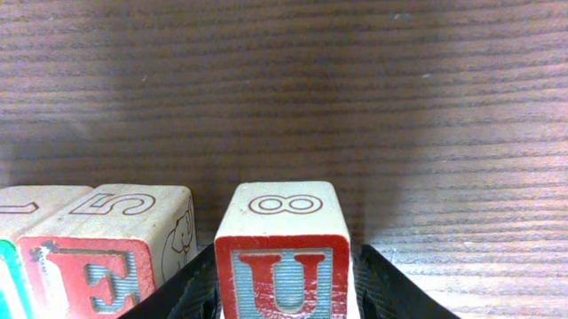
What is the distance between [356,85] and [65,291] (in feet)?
0.30

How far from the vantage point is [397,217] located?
9.3 centimetres

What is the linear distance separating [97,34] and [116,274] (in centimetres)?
6.3

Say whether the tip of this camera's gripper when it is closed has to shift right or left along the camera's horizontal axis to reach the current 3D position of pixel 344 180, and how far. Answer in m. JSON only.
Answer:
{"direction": "right", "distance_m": 0.019}

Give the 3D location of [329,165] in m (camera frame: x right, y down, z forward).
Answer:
(0.013, 0.002, 0.088)

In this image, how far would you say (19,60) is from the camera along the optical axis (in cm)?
8.0

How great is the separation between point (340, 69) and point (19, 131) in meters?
0.10

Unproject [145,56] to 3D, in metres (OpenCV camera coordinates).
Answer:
(-0.039, -0.029, 0.079)

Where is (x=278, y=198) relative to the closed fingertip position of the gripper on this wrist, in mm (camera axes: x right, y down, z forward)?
(-1, -23, -16)

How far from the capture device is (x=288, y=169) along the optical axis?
8.9 centimetres

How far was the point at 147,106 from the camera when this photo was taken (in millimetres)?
83

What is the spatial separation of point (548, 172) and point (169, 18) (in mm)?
120

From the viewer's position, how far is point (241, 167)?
0.292 ft

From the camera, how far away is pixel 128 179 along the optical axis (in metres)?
0.09

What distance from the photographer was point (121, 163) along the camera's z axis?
3.51 inches

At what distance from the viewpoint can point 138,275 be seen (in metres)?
0.07

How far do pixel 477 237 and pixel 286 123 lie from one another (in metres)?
0.07

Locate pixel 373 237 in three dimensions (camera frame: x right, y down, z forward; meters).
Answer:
(0.029, 0.026, 0.096)

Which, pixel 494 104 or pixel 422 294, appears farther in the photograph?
pixel 494 104

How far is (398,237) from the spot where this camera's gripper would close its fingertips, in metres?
0.04

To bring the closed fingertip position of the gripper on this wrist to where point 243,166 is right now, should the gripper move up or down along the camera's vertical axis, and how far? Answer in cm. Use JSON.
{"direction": "up", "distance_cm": 3.2}

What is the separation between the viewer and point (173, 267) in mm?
76

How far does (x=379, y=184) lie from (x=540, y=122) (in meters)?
0.05

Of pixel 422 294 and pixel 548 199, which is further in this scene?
pixel 548 199
